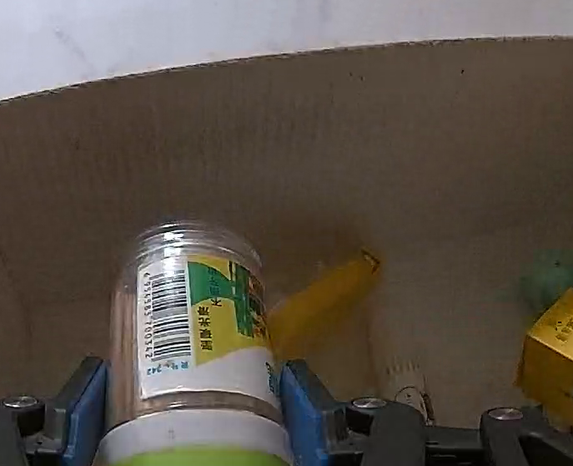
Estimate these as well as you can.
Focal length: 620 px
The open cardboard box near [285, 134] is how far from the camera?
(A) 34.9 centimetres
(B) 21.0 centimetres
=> B
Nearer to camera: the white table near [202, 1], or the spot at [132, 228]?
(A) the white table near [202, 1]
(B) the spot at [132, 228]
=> B
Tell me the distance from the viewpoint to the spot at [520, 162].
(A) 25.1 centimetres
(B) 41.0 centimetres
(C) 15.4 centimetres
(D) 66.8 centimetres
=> A
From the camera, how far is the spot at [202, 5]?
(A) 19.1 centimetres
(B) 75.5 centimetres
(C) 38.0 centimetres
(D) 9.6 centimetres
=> C
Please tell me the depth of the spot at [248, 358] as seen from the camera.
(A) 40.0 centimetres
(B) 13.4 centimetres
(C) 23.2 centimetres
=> B
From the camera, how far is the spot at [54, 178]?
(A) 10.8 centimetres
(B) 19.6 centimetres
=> B
